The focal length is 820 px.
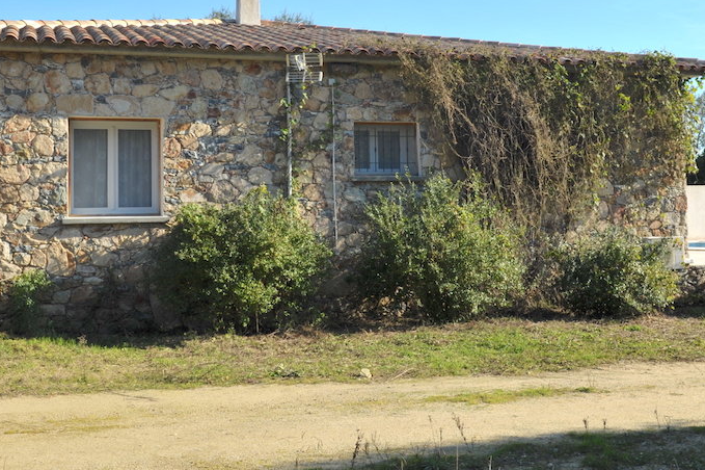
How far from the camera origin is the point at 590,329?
33.7ft

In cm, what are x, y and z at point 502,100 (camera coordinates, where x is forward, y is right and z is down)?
(1180, 216, -195)

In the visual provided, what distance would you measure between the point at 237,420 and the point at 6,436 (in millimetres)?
1580

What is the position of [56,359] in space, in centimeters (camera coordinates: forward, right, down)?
(877, -309, 128)

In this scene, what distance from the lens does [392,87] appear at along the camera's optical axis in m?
11.6

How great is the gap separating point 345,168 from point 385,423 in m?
5.83

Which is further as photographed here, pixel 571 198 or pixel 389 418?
pixel 571 198

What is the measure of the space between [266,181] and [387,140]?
1.93 meters

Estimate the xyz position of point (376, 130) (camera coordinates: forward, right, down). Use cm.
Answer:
(1177, 34, -151)

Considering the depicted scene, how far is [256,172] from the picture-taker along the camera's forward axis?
11.1 meters

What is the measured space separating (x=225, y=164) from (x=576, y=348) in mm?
5023

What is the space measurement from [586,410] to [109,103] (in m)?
7.14

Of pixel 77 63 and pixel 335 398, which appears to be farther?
pixel 77 63

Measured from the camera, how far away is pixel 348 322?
10944 millimetres

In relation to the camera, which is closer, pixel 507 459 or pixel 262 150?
pixel 507 459

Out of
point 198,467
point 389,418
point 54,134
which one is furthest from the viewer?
point 54,134

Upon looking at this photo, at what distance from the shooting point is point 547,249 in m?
11.9

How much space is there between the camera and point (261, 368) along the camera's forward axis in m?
8.23

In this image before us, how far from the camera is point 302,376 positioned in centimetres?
785

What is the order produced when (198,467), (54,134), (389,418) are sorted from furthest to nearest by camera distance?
(54,134), (389,418), (198,467)

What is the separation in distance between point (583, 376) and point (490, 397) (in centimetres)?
131

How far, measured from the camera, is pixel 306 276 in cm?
1035

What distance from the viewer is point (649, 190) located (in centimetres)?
1257
